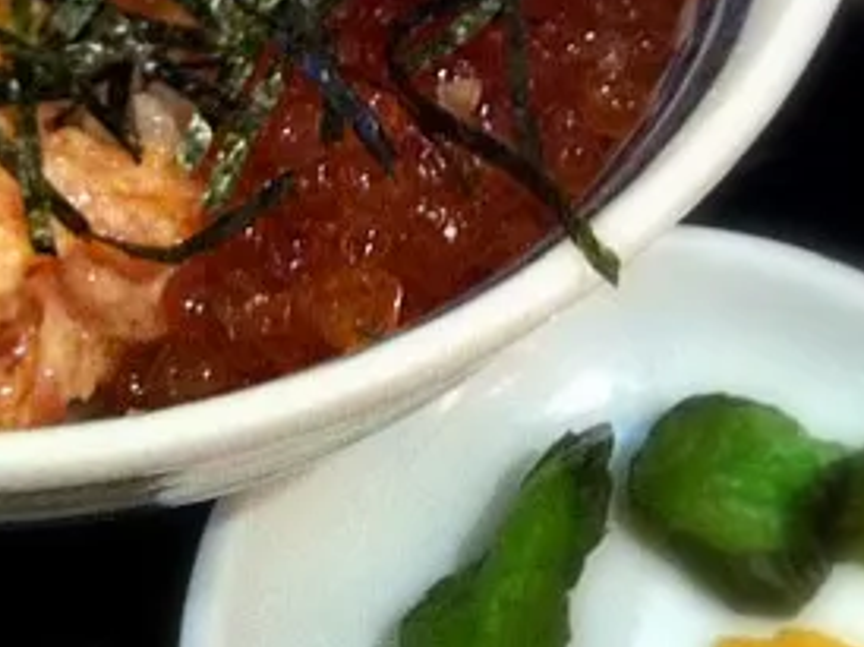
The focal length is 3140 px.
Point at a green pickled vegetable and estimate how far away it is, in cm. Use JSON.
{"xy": [736, 500], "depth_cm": 27.4}
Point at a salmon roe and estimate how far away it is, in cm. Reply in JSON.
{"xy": [436, 187], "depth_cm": 24.6}
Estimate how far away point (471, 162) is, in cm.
24.5
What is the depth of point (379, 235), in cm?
24.4
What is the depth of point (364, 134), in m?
0.24
